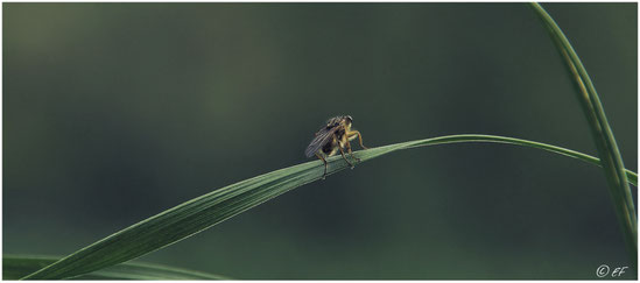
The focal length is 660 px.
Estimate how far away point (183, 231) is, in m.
0.091
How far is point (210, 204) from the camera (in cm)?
9.4
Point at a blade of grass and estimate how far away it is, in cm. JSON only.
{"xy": [243, 200], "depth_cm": 9.6}
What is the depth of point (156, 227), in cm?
9.0
